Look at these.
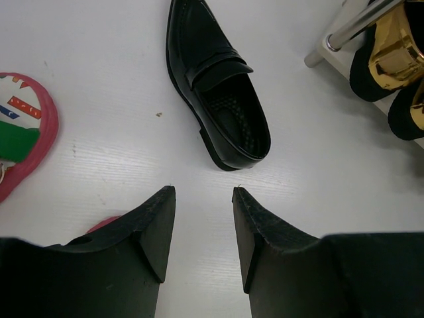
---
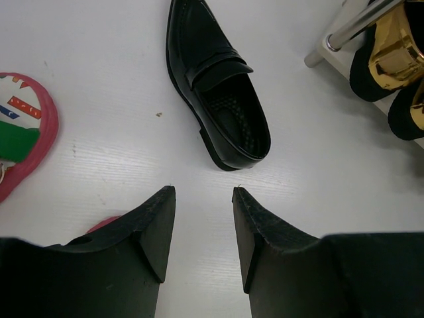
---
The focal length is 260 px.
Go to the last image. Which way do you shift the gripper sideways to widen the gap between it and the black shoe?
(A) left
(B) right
A
